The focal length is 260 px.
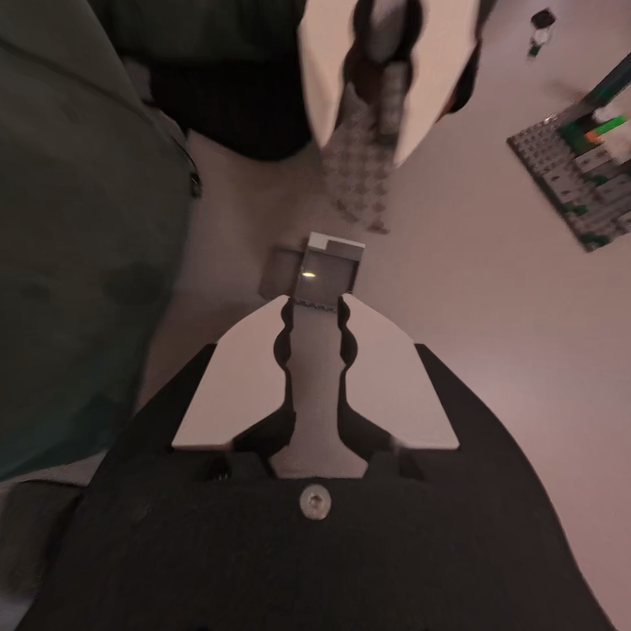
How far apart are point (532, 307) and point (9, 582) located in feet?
1.778

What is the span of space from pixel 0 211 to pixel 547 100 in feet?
1.425

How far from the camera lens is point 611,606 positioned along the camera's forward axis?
198mm

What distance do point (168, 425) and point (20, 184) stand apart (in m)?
0.171

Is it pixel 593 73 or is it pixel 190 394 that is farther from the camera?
pixel 593 73

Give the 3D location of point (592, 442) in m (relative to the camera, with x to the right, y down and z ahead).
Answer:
(0.224, 0.103, 0.214)

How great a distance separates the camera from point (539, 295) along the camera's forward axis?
23.2cm

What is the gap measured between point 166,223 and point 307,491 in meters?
0.240

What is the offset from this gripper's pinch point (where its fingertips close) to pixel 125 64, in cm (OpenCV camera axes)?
(-20.4, -26.0, 13.9)

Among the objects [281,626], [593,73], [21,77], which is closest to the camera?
[281,626]

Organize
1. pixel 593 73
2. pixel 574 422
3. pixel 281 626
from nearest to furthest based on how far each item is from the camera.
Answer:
pixel 281 626
pixel 574 422
pixel 593 73

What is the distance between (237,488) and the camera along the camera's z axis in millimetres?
51

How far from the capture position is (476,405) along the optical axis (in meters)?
0.072

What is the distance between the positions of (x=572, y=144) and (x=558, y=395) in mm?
228

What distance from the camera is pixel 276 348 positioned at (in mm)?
94

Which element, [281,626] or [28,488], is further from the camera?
[28,488]

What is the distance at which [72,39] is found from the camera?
0.172 metres

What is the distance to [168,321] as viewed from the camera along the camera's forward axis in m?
0.241

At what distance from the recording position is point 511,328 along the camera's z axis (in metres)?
0.229

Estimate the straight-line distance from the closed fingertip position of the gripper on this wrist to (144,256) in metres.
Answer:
0.152

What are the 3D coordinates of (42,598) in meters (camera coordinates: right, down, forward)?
(-0.043, 0.045, 0.042)

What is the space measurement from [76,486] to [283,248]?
31.2 cm

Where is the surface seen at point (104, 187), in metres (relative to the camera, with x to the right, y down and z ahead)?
(-0.143, -0.087, 0.179)

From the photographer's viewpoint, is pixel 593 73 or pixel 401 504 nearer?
pixel 401 504

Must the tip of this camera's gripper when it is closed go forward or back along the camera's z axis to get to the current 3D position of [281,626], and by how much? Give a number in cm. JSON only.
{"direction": "back", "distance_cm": 10.7}

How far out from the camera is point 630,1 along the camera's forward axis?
26.8cm

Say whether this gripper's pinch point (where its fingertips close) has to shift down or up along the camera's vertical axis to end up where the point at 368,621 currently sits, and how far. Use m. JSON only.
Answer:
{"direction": "down", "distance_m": 0.051}
